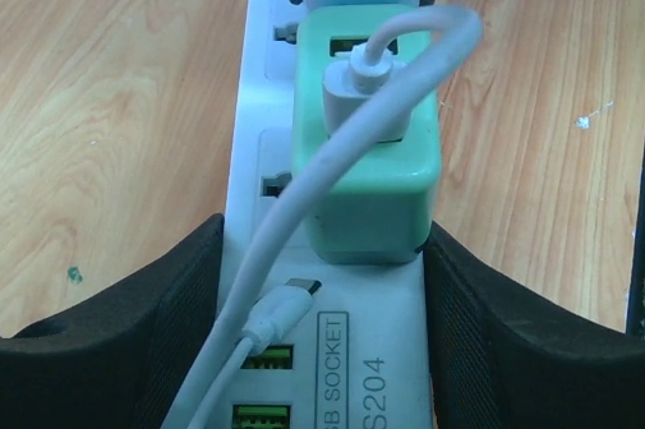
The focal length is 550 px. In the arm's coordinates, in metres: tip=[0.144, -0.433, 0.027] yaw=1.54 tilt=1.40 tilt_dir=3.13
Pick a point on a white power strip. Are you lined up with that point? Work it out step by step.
White power strip: at (353, 392)
Going straight down, the gripper lands at: (327, 227)
Gap right in the picture ≈ 0.007 m
Gap up in the picture ≈ -0.044 m
Picture right, in the arm's axes = (cos(yaw), sin(yaw)) = (cos(1.54), sin(1.54)) = (0.031, 1.000)
Picture up, in the arm's axes = (-sin(yaw), cos(yaw)) = (-1.000, 0.031)
Move = gap right * picture right + gap up * picture up = 0.007 * (0.031, 1.000) + (-0.044) * (-1.000, 0.031) = (0.044, 0.006) m
Goal = tip + move = (0.144, -0.433) + (0.044, 0.006) = (0.188, -0.427) m
Distance to move = sqrt(0.044^2 + 0.006^2) = 0.044 m
Lined up (within 0.02 m)? 0.044 >= 0.02, so no
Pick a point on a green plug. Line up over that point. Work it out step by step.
Green plug: at (367, 224)
Going straight down, the gripper lands at: (327, 227)
Gap right in the picture ≈ 0.012 m
Gap up in the picture ≈ -0.019 m
Picture right, in the arm's axes = (cos(yaw), sin(yaw)) = (cos(1.54), sin(1.54)) = (0.031, 1.000)
Picture up, in the arm's axes = (-sin(yaw), cos(yaw)) = (-1.000, 0.031)
Move = gap right * picture right + gap up * picture up = 0.012 * (0.031, 1.000) + (-0.019) * (-1.000, 0.031) = (0.019, 0.011) m
Goal = tip + move = (0.144, -0.433) + (0.019, 0.011) = (0.163, -0.422) m
Distance to move = sqrt(0.019^2 + 0.011^2) = 0.022 m
Lined up before moving (within 0.02 m)? 0.022 >= 0.02, so no
